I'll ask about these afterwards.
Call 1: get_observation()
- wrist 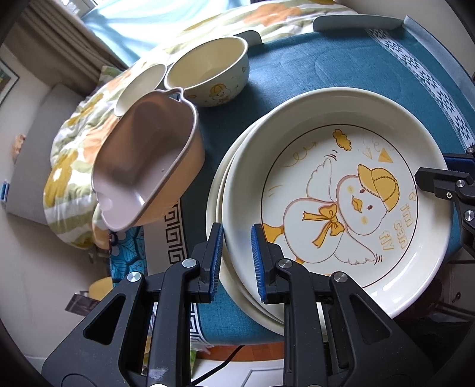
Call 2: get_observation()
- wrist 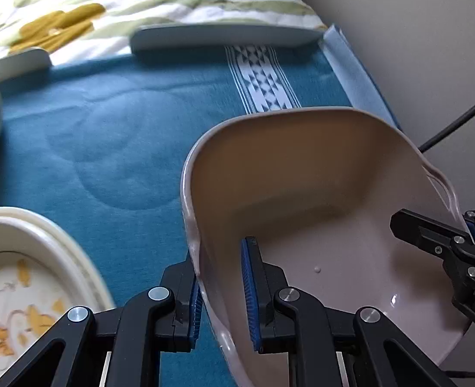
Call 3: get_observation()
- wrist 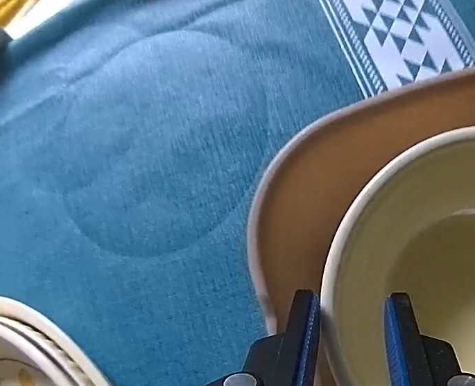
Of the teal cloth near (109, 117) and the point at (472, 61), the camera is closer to the point at (472, 61).
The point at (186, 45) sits 9.6 inches from the camera.
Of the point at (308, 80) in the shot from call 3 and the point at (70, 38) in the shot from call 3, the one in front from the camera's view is the point at (308, 80) in the shot from call 3.
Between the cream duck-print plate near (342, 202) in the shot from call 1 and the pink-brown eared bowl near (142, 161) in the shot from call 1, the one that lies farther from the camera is the pink-brown eared bowl.
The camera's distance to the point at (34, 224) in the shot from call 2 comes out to 5.8 inches.
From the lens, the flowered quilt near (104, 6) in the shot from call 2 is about 21.6 inches away.
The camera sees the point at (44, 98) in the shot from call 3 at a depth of 10.5 inches.
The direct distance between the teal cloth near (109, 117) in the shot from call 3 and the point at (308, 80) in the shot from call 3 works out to 4.6 inches.
